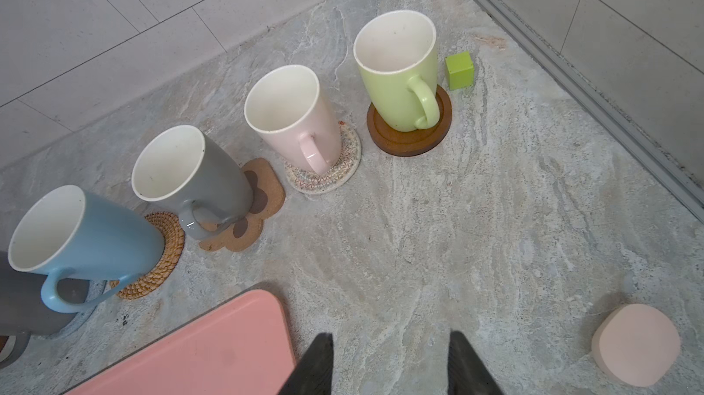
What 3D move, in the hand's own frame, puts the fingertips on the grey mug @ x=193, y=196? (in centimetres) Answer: Left: 18.7 centimetres, down: 5.2 centimetres, forward: 18.2 centimetres
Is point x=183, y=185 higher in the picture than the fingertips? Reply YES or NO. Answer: YES
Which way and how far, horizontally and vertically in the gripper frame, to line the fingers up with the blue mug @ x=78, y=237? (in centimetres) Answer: Left: 29.6 centimetres, down: 8.3 centimetres
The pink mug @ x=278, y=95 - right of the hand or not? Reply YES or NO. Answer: NO
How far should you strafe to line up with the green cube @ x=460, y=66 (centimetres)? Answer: Right: 8.9 centimetres
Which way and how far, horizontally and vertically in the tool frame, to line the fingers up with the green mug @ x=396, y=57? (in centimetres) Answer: Right: 1.0 centimetres, up: 5.5 centimetres
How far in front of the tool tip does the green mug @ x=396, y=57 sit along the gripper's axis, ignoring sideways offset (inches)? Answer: 11.5 inches
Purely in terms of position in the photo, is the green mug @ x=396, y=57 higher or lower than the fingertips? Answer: Higher
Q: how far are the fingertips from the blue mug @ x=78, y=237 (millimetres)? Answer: 347 millimetres
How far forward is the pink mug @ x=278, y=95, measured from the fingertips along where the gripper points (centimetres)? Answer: 26.3 centimetres
